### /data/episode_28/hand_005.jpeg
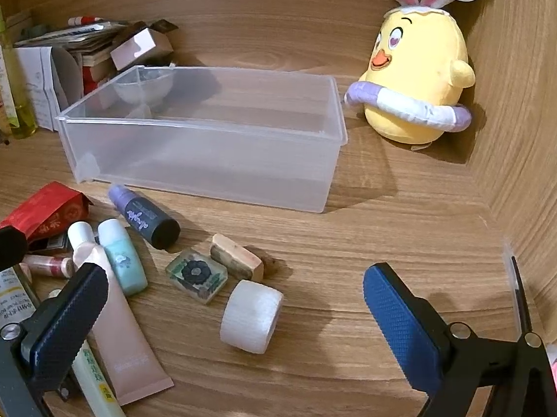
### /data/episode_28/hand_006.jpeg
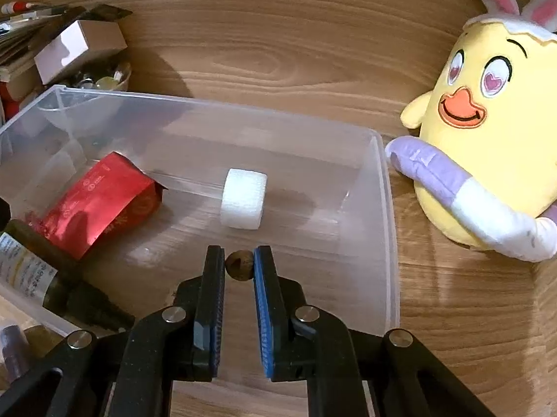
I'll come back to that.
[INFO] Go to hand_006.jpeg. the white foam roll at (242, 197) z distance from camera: 18.6 cm
